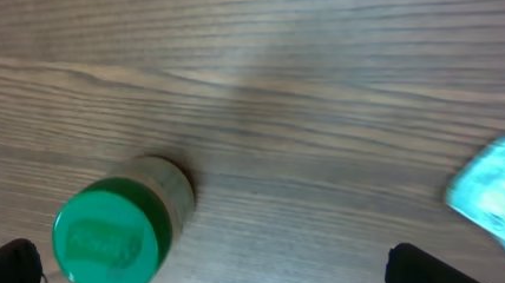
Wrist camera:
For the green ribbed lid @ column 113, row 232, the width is 7 centimetres.
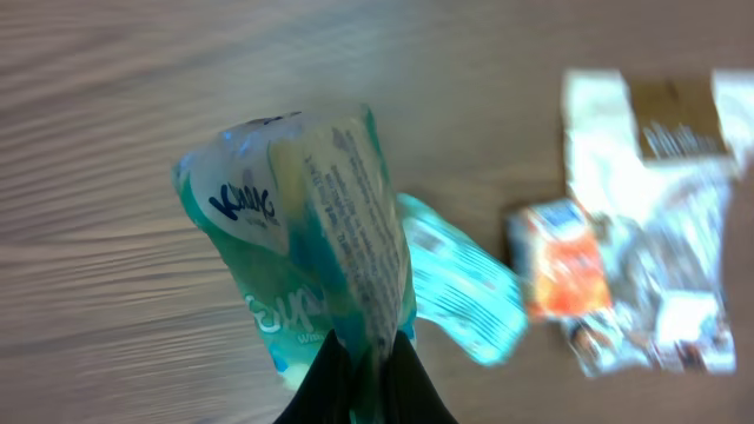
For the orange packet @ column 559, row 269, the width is 5 centimetres.
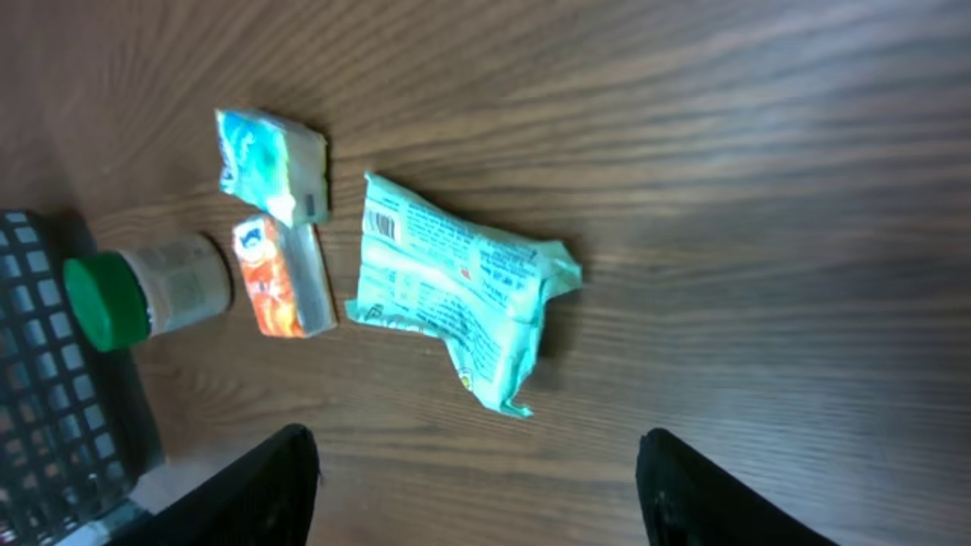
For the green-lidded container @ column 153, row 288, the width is 6 centimetres.
